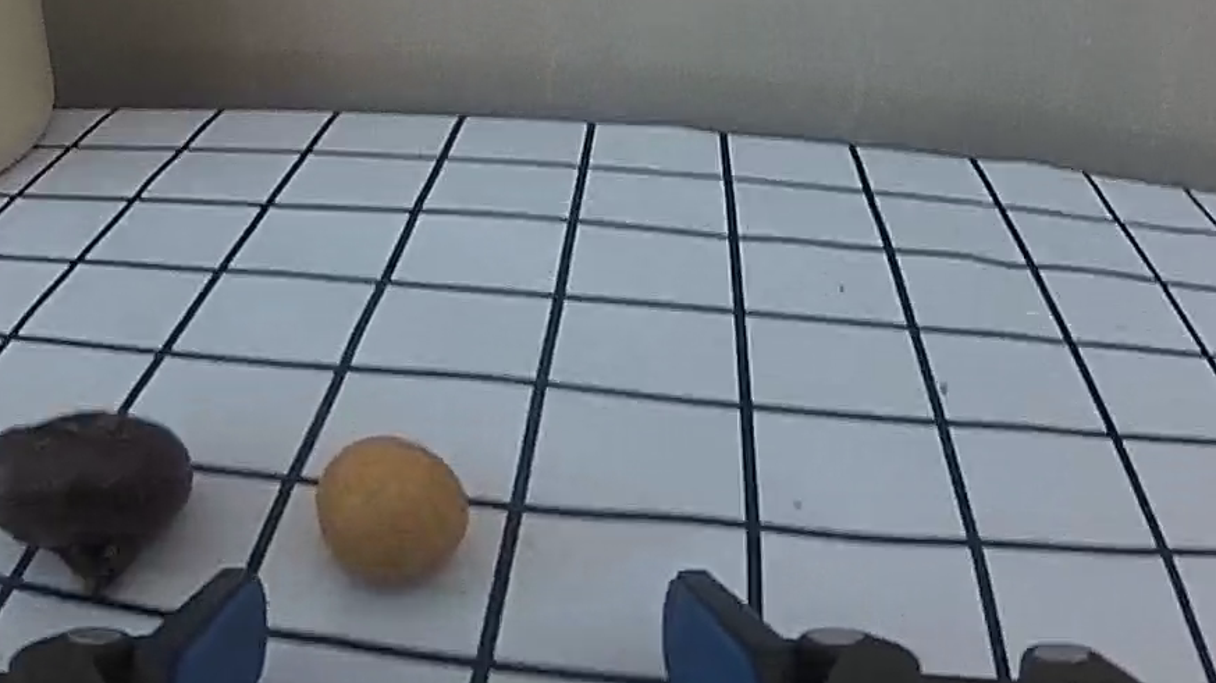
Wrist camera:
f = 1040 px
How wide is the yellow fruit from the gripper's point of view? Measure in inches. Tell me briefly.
1.1 inches wide.
